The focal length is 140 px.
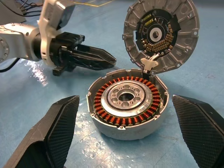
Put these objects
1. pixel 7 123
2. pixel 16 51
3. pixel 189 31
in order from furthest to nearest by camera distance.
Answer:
pixel 16 51, pixel 7 123, pixel 189 31

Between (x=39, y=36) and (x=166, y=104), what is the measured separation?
224mm

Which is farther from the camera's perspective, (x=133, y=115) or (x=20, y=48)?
(x=20, y=48)

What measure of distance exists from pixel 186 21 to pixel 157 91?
0.078m

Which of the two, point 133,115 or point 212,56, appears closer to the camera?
point 133,115

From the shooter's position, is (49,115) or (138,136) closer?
(49,115)

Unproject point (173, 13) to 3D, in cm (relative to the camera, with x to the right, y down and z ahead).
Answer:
(6.4, -7.1, 13.8)

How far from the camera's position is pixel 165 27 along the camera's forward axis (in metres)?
0.152

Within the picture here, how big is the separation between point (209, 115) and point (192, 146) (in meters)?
0.022

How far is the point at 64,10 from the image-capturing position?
0.190 meters

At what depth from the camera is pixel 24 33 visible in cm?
22.4

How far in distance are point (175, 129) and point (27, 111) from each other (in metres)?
0.213

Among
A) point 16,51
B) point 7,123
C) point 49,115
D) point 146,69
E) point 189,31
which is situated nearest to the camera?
point 49,115

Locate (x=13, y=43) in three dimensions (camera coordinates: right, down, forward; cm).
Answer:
(-15.8, -6.7, 22.3)

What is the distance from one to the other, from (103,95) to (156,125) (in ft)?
0.229

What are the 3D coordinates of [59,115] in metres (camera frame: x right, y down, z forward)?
(-0.026, 0.016, 0.071)

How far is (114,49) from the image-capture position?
314 mm

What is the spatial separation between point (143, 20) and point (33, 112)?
20.6 cm

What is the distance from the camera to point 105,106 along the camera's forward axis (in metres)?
0.160

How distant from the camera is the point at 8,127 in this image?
0.199 m

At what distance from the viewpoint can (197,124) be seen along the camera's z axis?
73mm

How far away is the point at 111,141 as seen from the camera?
157 mm

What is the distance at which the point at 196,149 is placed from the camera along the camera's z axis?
7.4 centimetres
